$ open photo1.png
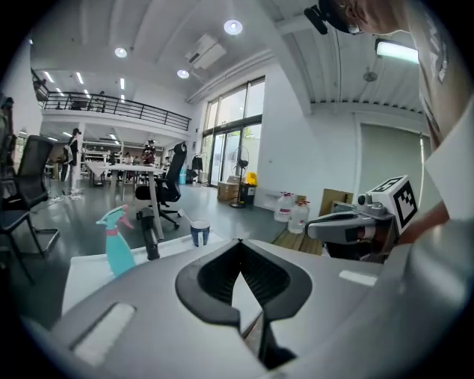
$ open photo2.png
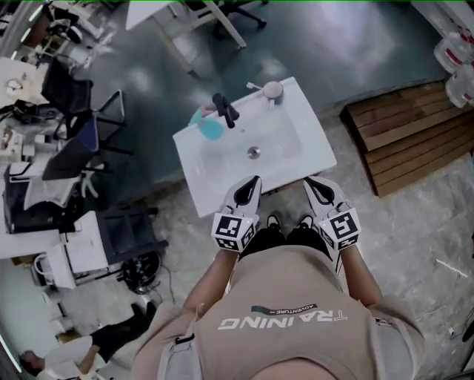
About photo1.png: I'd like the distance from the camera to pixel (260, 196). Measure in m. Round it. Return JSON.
{"value_m": 2.9}
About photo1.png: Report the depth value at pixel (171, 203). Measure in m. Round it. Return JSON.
{"value_m": 2.3}
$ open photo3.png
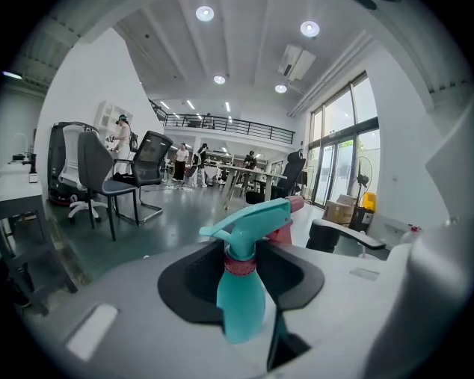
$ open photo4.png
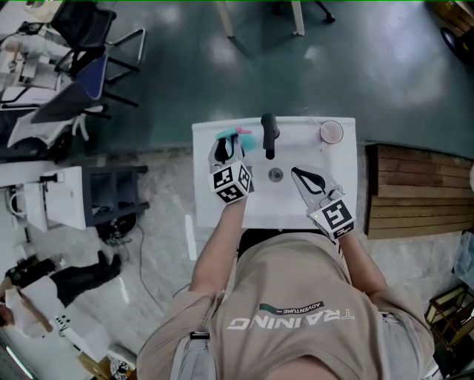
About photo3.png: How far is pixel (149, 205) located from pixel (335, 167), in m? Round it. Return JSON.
{"value_m": 4.8}
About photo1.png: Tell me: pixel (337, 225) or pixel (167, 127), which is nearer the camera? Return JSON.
{"value": "pixel (337, 225)"}
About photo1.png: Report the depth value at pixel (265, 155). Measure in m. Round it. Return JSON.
{"value_m": 2.8}
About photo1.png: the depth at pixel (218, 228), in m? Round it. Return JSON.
{"value_m": 1.6}
